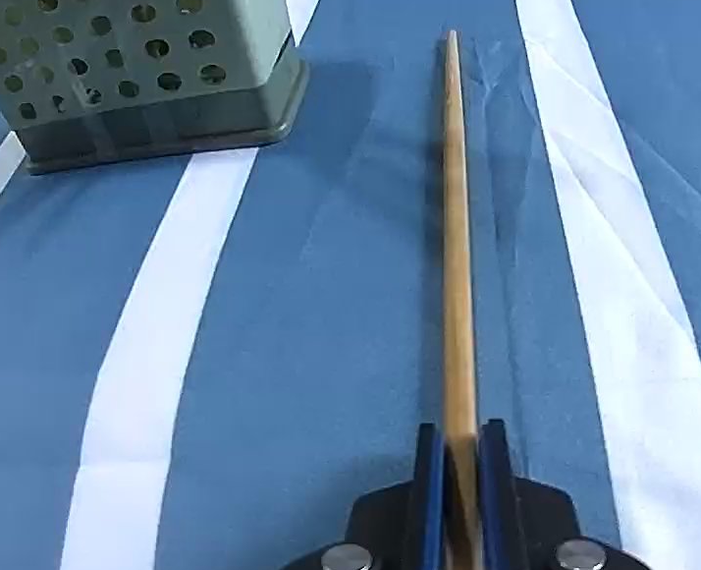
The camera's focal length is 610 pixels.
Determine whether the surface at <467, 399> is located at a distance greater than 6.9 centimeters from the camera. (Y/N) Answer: Y
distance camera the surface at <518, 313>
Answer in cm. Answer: 15.0 centimeters
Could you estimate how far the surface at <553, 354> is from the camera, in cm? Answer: 14.0 centimeters
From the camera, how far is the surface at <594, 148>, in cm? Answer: 18.7 centimeters
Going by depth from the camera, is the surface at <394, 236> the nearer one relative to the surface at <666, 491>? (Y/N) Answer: N
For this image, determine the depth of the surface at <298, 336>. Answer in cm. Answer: 15.9 centimeters
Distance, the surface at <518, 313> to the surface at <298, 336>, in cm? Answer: 5.8 centimeters
